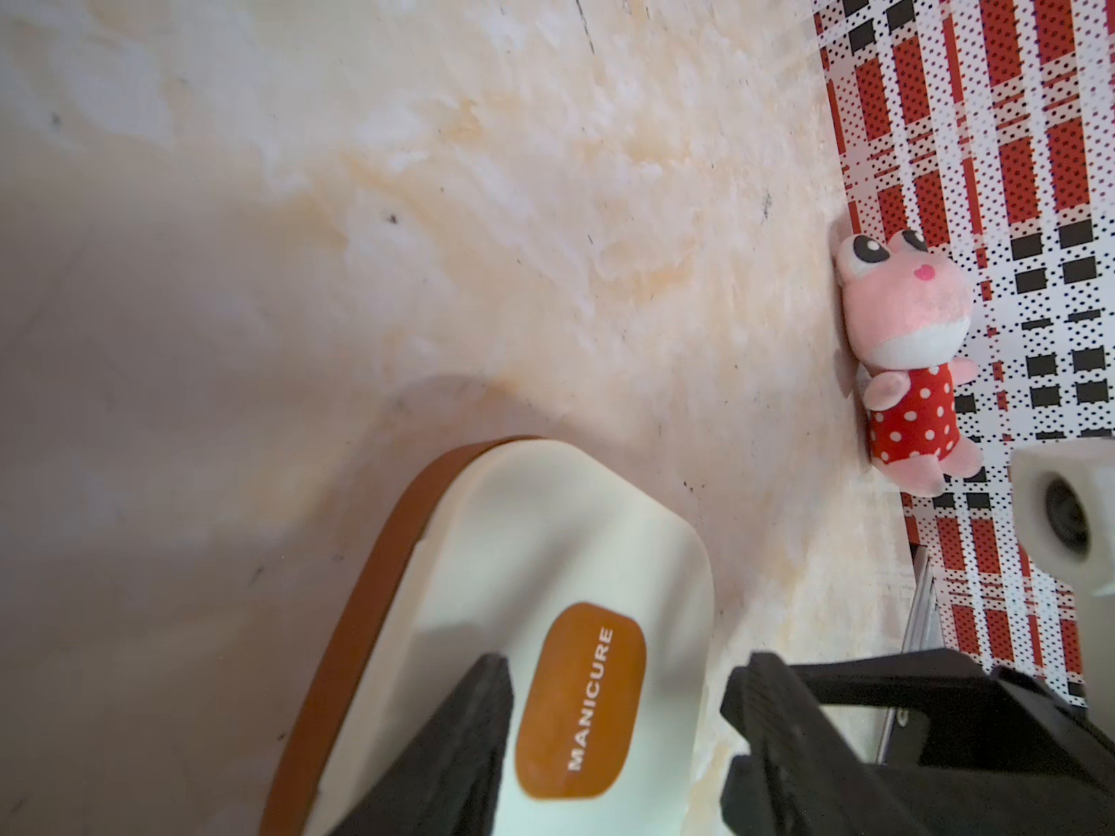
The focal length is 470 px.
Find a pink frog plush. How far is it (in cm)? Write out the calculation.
Pixel: (907, 294)
Endpoints: (897, 233), (939, 494)
Size in the image = √((939 − 897)² + (494 − 233)²) = 264 px
Actual size ≈ 20.3 cm
Depth = focal length × actual size ÷ size in the image = 470 × 20.3 ÷ 264 = 36.1 cm
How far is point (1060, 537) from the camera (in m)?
0.12
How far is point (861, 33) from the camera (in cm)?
45.7
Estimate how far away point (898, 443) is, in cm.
38.1
